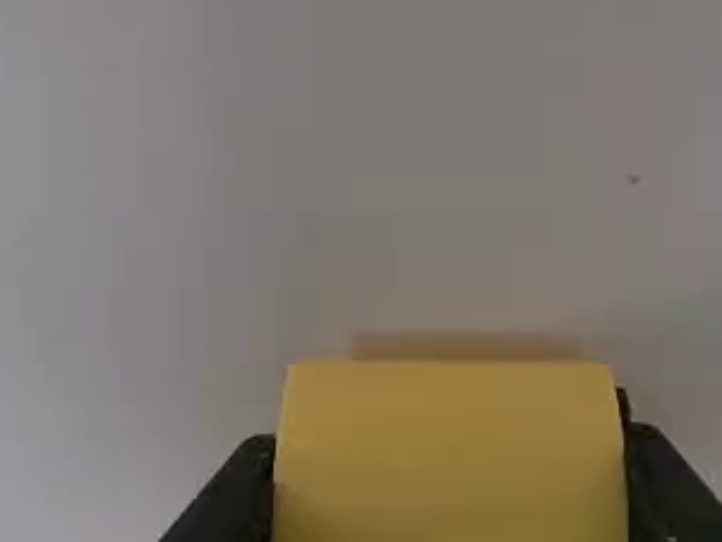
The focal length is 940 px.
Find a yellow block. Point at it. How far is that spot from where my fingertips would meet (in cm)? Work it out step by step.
Where the fingertips would meet: at (452, 483), depth ≈ 9.5 cm
Yellow block: at (452, 531), depth ≈ 7.9 cm
Ahead = object depth - fingertip depth = 7.9 - 9.5 = -1.6 cm
Right of the fingertips ≈ 0.0 cm
Down from the fingertips ≈ -0.2 cm
Straight-line distance = √(ahead² + right² + down²) = √((-1.6)² + 0.0² + (-0.2)²) = 1.6 cm
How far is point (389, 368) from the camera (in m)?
0.09
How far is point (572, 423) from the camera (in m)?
0.08
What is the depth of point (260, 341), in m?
0.10
